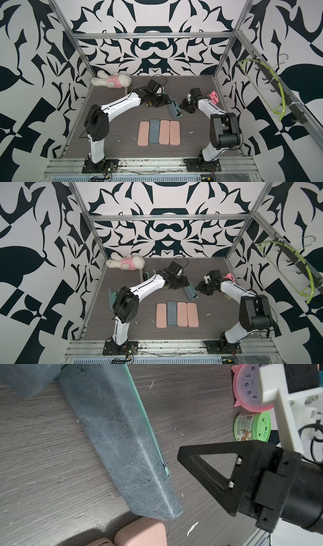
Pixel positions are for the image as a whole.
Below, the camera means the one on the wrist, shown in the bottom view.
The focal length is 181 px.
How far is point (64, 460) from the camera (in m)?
0.19
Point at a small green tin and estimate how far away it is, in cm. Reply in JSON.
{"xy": [253, 426], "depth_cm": 36.5}
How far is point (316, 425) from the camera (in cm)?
16.0
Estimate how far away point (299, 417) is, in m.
0.17
